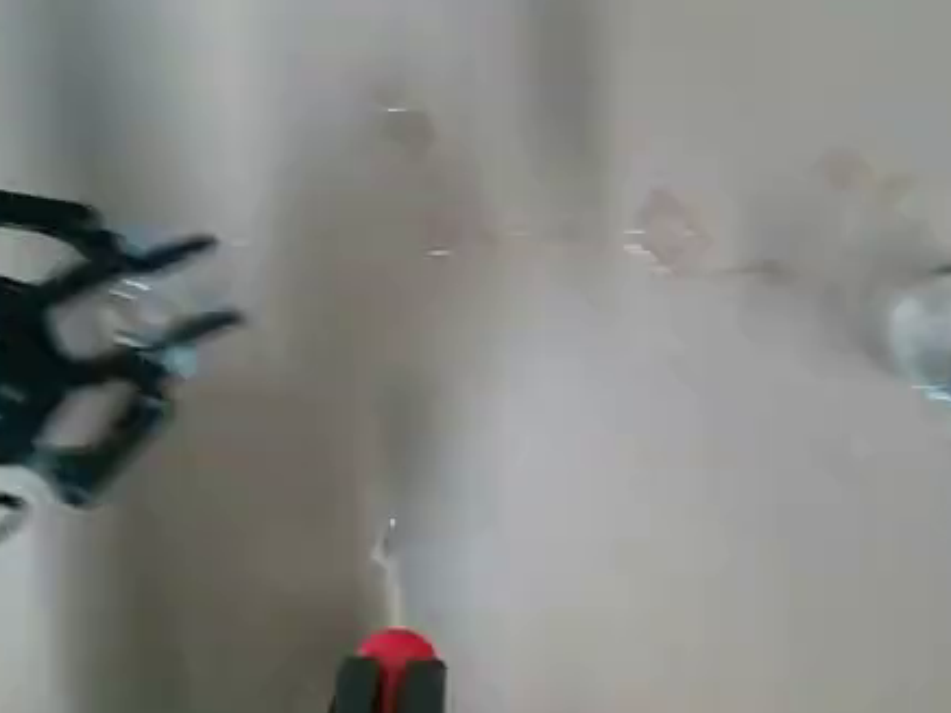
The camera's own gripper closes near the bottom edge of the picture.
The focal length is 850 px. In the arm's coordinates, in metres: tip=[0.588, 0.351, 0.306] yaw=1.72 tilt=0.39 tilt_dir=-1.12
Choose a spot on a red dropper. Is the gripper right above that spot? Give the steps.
Red dropper: at (391, 650)
Where the gripper would land: (643, 381)
Gap right in the picture: about -0.001 m
Gap up in the picture: about 0.009 m (as if seen from straight overhead; perspective puts the point's pixel below the landing spot)
Picture right, in the arm's axes = (cos(yaw), sin(yaw)) = (cos(1.72), sin(1.72)) = (-0.149, 0.989)
Picture up, in the arm's axes = (-sin(yaw), cos(yaw)) = (-0.989, -0.149)
Move = gap right * picture right + gap up * picture up = -0.001 * (-0.149, 0.989) + 0.009 * (-0.989, -0.149) = (-0.009, -0.002) m
Goal = tip + move = (0.588, 0.351) + (-0.009, -0.002) = (0.579, 0.349) m
Distance to move = sqrt((-0.009)^2 + (-0.002)^2) = 0.009 m
Lined up (within 0.02 m)? 0.009 < 0.02, so yes
